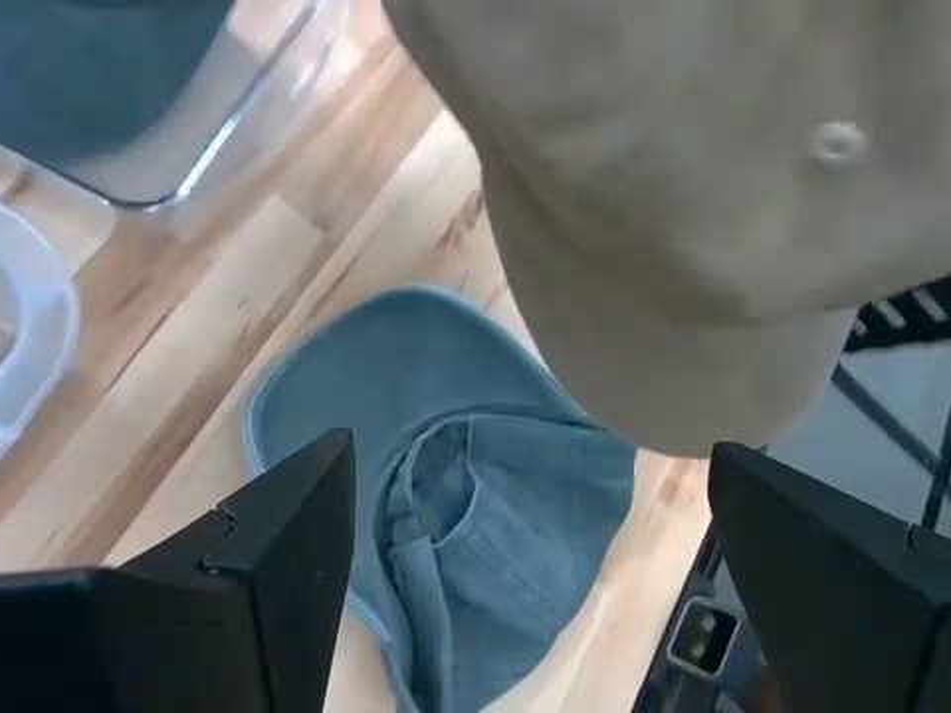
How far should the hand move laterally to line up with the blue-grey hat @ (468, 496)? In cm, please. Digits only. Count right as positive.
-3.5
As the gripper's camera sees it, which way, up or down, to aim at the blue-grey hat @ (468, 496)?
down
How far is the blue-grey hat @ (468, 496) from where the picture was taken? In cm, please. Digits only.
35.8
